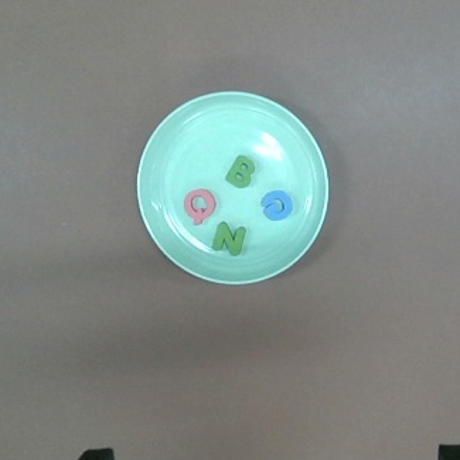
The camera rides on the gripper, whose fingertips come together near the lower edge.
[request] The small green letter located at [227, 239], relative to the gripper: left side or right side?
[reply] left
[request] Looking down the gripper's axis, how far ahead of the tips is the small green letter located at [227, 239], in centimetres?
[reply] 43.6
